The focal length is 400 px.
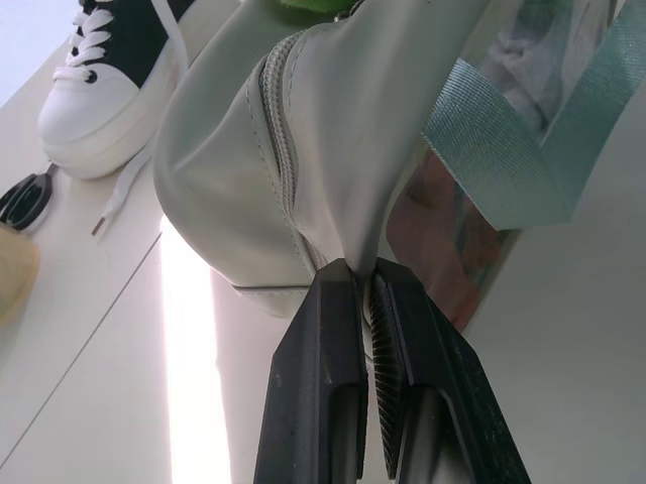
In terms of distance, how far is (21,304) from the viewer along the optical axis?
1.042ft

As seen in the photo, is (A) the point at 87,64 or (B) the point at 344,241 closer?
(B) the point at 344,241

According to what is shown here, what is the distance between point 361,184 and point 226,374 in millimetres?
179

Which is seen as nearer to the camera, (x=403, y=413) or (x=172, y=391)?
(x=403, y=413)

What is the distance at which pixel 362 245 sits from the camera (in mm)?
87

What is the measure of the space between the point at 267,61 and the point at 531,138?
72mm

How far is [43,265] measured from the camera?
33.2cm

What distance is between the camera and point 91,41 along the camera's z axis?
12.56 inches

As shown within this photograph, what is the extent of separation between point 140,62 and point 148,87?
0.021 meters

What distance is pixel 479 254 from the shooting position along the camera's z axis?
0.663ft

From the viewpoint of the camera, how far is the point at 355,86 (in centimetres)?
8.4

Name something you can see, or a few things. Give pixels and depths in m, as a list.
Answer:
- sage-green fabric pouch [333, 151]: 0.088 m
- black-and-white sneaker [112, 71]: 0.321 m
- zipper [280, 132]: 0.101 m
- counter [92, 334]: 0.277 m

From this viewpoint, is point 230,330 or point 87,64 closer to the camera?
point 230,330

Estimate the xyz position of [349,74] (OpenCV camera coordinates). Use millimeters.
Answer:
(6, -37, 85)

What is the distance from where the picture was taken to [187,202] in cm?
12.6

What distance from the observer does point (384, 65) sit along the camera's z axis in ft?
0.260

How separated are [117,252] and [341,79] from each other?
0.913ft

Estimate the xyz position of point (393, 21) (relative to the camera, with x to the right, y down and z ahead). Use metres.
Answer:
(0.014, -0.046, 0.080)
